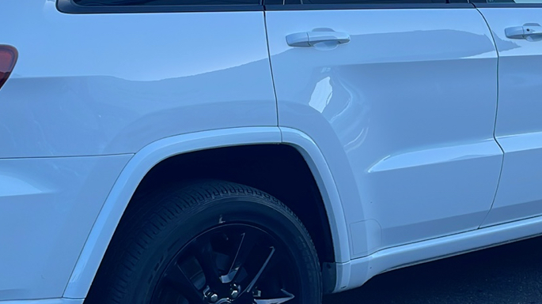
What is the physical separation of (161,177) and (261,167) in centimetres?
41

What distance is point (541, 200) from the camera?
3934mm

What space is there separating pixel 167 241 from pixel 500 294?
2039 mm

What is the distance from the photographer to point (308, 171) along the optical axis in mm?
3279

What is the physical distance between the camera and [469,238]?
12.3 ft

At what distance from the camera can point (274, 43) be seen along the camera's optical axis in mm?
3102

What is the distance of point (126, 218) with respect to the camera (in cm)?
295

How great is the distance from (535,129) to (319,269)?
1107mm

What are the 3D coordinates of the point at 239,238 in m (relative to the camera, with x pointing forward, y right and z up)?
(3.16, -0.10, -0.27)

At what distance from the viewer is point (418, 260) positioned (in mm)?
3632

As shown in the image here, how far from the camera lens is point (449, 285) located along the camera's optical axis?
14.9 ft

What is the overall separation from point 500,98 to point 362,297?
1203 mm

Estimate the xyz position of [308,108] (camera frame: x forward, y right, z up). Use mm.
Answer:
(3141, 121, 138)

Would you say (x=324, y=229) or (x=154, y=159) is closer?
(x=154, y=159)

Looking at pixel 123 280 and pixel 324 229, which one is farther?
pixel 324 229

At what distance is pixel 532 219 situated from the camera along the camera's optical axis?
3.96 metres

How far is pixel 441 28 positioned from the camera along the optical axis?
3514 mm

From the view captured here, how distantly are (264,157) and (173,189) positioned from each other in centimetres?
41

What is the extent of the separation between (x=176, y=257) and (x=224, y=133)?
0.40 metres

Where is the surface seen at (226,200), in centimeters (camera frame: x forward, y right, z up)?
(300, -13, -15)
